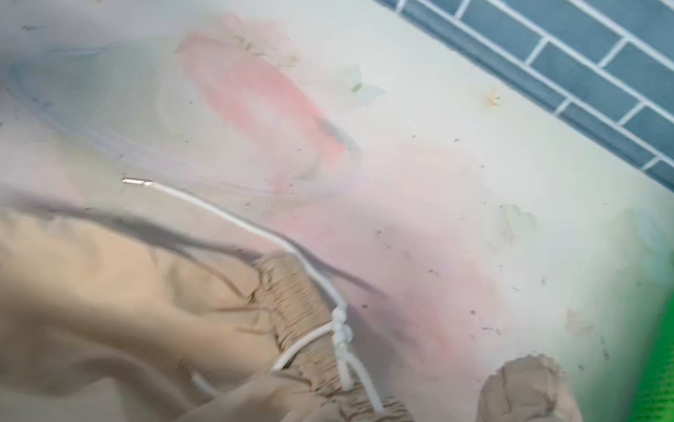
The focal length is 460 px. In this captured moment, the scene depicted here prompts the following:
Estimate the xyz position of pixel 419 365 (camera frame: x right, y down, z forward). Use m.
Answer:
(0.064, 0.113, 0.343)

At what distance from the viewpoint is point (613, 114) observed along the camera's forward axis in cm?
52.6

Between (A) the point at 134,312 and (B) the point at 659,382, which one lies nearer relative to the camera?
(A) the point at 134,312

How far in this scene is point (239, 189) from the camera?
0.377 m

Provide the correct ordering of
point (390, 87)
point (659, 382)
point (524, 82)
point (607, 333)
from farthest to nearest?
point (524, 82) → point (390, 87) → point (607, 333) → point (659, 382)

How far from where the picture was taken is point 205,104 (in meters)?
0.409

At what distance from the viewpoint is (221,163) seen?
15.12 inches

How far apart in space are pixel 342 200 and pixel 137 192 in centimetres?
16.0

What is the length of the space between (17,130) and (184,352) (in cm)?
20.0

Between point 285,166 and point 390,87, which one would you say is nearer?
point 285,166

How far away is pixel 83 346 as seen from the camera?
28.3 cm

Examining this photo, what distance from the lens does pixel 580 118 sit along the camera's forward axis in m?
0.547

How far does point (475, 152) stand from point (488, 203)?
5.6 cm

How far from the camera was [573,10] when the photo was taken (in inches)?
18.81

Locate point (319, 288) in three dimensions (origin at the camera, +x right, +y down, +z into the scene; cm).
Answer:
(-1.2, 5.8, 35.0)

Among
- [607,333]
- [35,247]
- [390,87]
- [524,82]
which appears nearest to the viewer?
[35,247]

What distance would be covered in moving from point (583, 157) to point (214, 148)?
0.389 m

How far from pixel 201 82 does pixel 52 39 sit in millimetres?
117

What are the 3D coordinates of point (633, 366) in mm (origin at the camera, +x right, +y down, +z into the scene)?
(271, 133, 392)

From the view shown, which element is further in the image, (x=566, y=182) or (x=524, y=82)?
(x=524, y=82)

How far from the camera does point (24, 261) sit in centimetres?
27.6

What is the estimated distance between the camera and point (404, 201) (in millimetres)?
414

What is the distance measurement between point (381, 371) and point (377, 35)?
1.099ft
